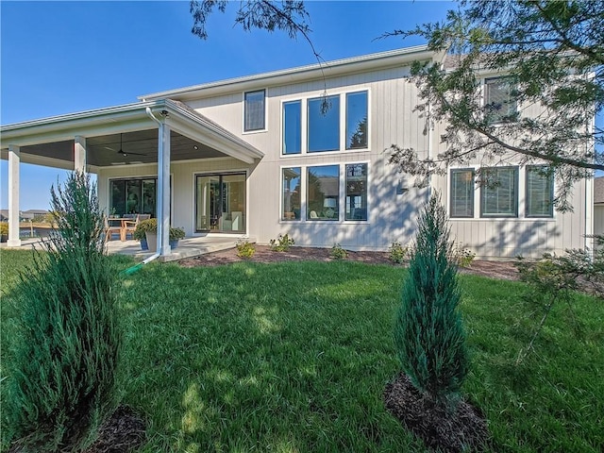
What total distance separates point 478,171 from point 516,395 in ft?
9.45

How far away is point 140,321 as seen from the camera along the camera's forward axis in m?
3.19

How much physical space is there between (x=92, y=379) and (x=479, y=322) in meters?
3.60

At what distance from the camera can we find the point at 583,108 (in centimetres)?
192

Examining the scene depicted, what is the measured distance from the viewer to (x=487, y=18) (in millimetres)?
2059

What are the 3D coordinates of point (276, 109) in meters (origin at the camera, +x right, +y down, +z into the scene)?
(-0.85, -3.81, 9.59)

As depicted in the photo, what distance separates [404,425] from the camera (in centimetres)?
171

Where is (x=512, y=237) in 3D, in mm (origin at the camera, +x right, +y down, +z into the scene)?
(5706, 294, 7938)

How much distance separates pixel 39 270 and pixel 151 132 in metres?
7.02

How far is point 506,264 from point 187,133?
8.51 meters

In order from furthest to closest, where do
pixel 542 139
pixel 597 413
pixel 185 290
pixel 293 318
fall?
pixel 185 290 → pixel 293 318 → pixel 542 139 → pixel 597 413

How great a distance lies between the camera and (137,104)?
20.0ft

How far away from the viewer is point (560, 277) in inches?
60.9

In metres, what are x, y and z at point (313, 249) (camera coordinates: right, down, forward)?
(0.35, 0.69, 8.78)

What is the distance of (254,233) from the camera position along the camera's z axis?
394 inches

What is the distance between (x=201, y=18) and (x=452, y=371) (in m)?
4.06

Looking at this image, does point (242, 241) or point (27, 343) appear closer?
point (27, 343)

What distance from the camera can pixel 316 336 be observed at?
2.89m

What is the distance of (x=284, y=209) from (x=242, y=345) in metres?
7.07

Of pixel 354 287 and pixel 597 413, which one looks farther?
pixel 354 287

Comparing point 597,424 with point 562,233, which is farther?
point 562,233

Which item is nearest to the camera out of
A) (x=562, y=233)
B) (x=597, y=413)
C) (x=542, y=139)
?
(x=597, y=413)

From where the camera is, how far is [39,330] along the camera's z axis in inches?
51.6
